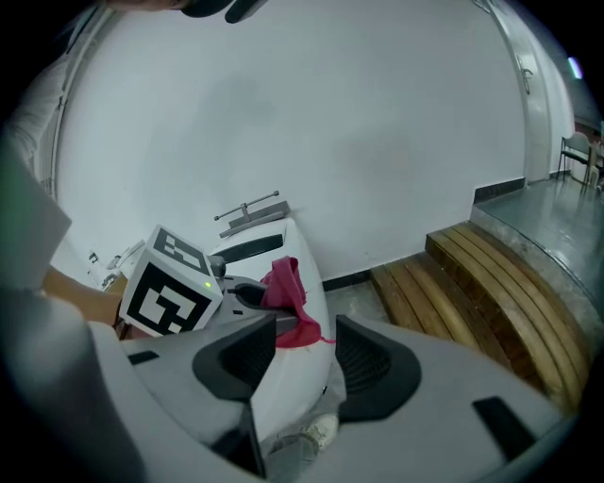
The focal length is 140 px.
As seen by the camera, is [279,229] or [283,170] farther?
[283,170]

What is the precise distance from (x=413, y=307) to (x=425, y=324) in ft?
0.29

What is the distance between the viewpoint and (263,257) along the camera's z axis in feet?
1.23

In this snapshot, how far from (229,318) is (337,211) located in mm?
563

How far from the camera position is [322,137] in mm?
448

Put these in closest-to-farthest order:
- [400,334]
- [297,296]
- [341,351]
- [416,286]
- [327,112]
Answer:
[400,334] < [341,351] < [297,296] < [327,112] < [416,286]

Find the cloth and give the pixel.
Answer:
(288, 291)

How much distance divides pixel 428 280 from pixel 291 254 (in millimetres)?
676

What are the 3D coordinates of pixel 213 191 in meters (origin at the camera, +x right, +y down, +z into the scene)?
(-0.397, -0.232, 0.549)

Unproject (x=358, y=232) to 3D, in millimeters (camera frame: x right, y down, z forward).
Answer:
(256, -55, 643)

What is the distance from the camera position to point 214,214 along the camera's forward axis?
1.979 feet

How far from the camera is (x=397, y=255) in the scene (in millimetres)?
703

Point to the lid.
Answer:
(282, 388)

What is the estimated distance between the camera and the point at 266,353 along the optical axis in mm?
90

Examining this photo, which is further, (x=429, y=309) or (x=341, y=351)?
(x=429, y=309)

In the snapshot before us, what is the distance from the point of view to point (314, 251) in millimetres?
693

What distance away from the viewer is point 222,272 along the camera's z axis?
153 mm

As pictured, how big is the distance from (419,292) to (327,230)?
517 millimetres

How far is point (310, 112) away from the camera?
400 mm
